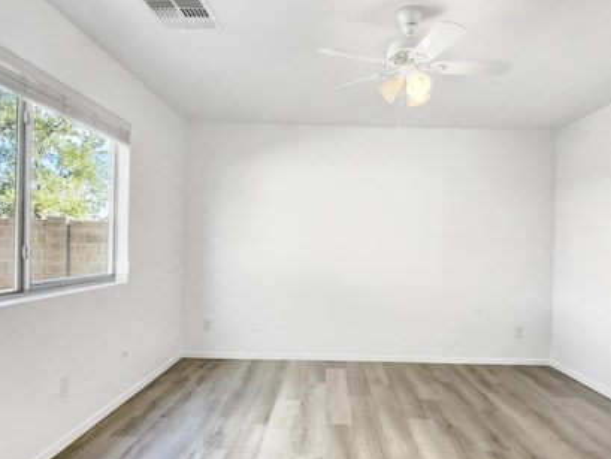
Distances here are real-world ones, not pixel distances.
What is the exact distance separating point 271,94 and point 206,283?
2.08 metres

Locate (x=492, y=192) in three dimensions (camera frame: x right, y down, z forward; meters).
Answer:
(2.03, -0.39, 4.51)

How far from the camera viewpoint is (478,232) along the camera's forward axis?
450 centimetres

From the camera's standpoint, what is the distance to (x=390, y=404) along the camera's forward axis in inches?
129

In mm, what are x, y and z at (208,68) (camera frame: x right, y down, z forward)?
(-688, -1158, 3222)

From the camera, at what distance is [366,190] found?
4.59 m

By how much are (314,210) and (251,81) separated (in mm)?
1581

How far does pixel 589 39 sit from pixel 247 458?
320 cm

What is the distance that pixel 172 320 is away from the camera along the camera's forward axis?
4.37 m

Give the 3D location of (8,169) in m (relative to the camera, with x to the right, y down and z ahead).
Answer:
(-1.53, -0.30, 2.35)

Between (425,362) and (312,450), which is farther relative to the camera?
(425,362)

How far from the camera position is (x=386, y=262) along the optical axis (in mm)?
4542

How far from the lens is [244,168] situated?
15.3 feet

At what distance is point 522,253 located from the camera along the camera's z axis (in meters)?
4.47

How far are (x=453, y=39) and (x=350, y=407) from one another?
2.58 metres

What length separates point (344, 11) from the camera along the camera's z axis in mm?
2343

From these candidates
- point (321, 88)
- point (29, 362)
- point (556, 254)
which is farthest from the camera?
point (556, 254)

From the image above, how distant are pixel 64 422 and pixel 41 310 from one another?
73cm

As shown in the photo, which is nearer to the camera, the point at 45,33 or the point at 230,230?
the point at 45,33

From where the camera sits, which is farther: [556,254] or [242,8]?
[556,254]

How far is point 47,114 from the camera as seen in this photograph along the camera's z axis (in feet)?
8.65

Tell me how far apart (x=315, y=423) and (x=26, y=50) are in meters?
2.75

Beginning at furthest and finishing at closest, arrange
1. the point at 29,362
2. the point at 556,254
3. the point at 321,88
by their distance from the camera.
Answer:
1. the point at 556,254
2. the point at 321,88
3. the point at 29,362
